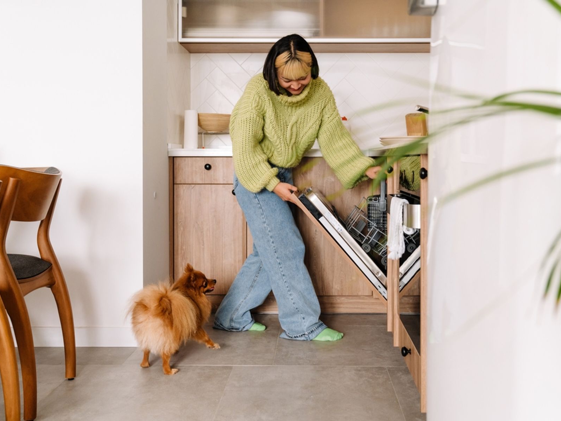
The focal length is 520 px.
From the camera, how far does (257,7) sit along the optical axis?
3.17 meters

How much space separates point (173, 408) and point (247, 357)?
0.54 m

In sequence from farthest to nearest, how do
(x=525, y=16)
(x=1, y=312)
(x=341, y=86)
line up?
(x=341, y=86), (x=1, y=312), (x=525, y=16)

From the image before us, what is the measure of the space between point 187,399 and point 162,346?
255 millimetres

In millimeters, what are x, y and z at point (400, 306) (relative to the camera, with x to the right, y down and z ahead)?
(478, 381, 2054)

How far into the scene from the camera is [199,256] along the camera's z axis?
2.96 m

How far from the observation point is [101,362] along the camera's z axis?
2246 millimetres

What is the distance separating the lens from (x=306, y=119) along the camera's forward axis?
2494 millimetres

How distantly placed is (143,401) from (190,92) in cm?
218

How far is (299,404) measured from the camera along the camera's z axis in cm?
178

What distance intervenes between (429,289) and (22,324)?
131 cm

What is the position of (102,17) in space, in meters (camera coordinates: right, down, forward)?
(-0.81, -0.87, 2.38)

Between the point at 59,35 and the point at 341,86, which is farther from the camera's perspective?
the point at 341,86

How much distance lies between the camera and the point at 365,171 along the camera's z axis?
2412 millimetres

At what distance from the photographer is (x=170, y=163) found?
115 inches

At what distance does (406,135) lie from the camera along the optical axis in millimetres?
3211

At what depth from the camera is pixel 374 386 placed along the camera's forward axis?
1.92 m

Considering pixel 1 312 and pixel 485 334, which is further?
pixel 1 312

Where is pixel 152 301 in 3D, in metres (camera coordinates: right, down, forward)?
(-0.49, 0.35, 2.01)

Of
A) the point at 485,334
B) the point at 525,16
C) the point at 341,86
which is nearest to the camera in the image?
the point at 525,16

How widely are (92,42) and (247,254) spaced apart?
1.34m

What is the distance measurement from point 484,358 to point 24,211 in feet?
5.38

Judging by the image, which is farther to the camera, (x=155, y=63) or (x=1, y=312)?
(x=155, y=63)
